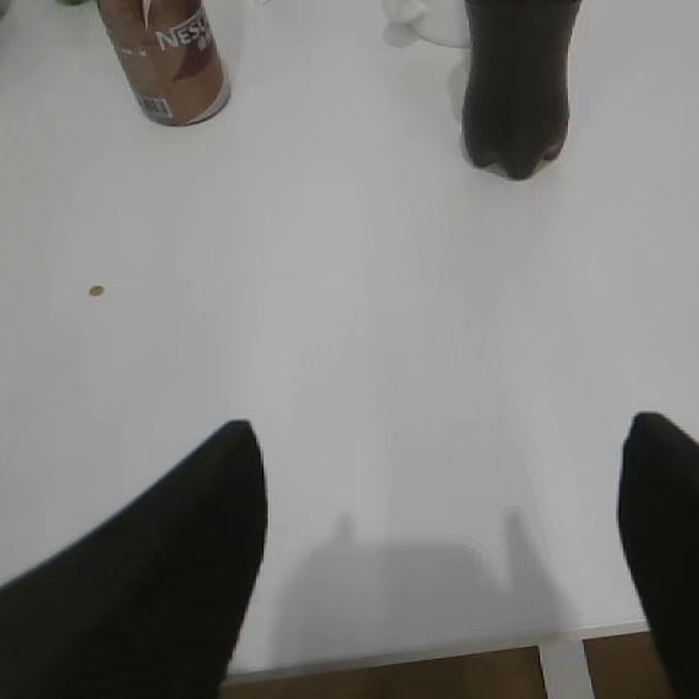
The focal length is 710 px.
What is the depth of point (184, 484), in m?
0.096
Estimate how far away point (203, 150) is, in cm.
43.0
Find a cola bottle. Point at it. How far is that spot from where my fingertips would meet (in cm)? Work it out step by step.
Where the fingertips would meet: at (446, 472), depth ≈ 12.1 cm
Cola bottle: at (516, 108), depth ≈ 37.4 cm
Ahead = object depth - fingertip depth = 37.4 - 12.1 = 25.3 cm
Right of the fingertips ≈ 3.4 cm
Down from the fingertips ≈ -13.8 cm
Straight-line distance = √(ahead² + right² + down²) = √(25.3² + 3.4² + (-13.8)²) = 29.0 cm
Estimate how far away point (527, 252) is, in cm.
37.8
